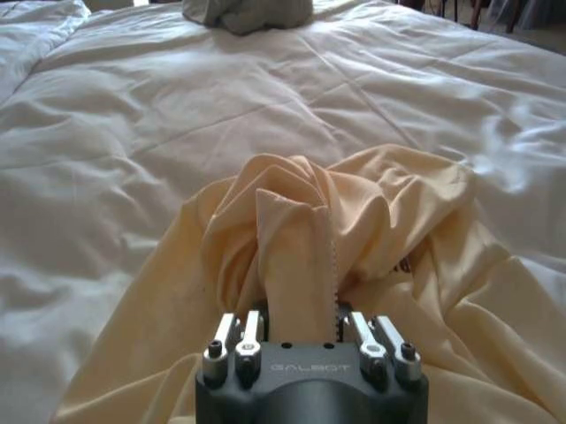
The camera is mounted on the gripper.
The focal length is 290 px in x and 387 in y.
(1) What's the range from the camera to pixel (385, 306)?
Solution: About 7.8 in.
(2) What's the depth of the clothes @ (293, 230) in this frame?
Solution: About 7.6 in.
